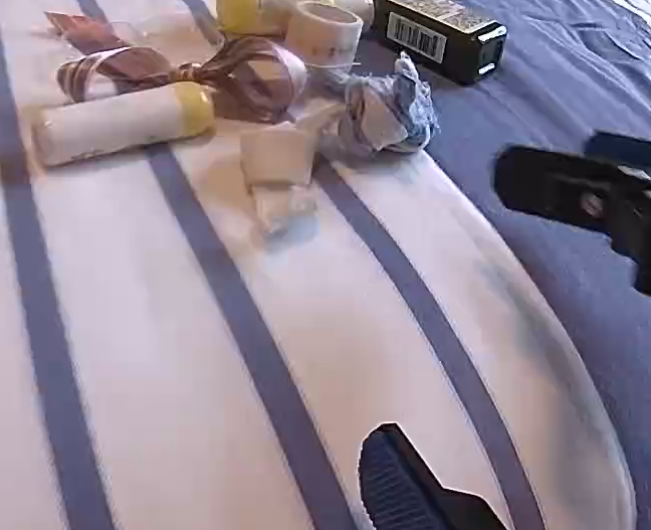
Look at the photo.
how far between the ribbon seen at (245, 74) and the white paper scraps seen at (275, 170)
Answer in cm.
5.0
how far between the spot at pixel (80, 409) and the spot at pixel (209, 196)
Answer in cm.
9.0
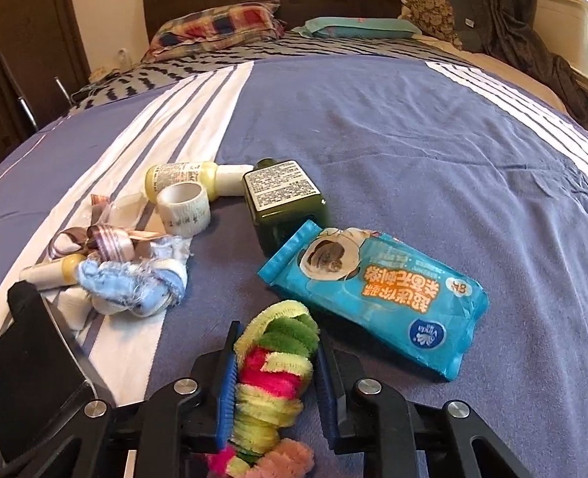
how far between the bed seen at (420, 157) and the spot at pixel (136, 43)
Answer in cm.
200.7
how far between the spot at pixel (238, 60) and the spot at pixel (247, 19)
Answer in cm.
54.1
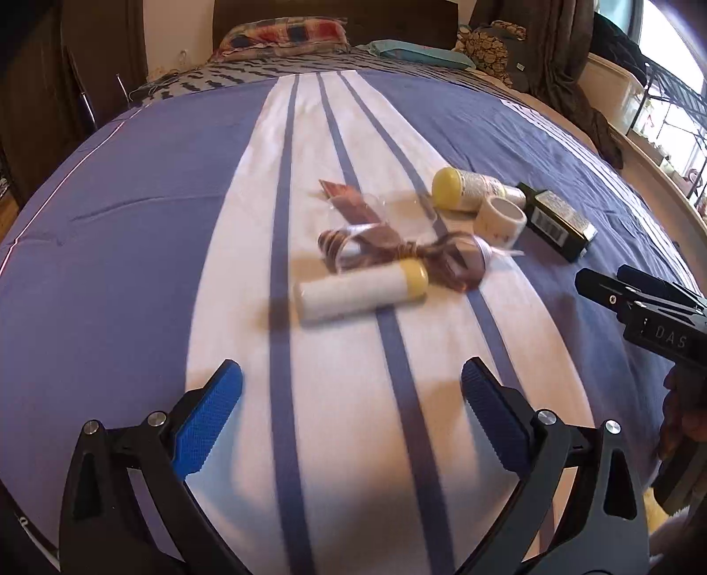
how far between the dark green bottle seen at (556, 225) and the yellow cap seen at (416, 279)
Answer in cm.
14.1
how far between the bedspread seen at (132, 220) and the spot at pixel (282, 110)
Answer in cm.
26.8
